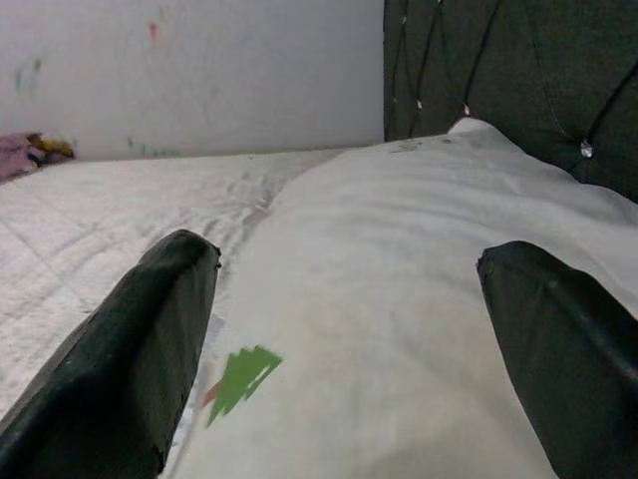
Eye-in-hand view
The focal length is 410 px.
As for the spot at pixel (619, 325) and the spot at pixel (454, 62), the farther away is the spot at pixel (454, 62).
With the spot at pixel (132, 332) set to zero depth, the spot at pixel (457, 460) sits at 6.7cm.
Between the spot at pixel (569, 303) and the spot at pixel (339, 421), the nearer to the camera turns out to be the spot at pixel (569, 303).
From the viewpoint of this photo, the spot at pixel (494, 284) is 9.7cm away.
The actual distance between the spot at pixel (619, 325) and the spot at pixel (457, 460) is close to 8.5cm.
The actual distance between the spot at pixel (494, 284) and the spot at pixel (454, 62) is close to 66.8cm.
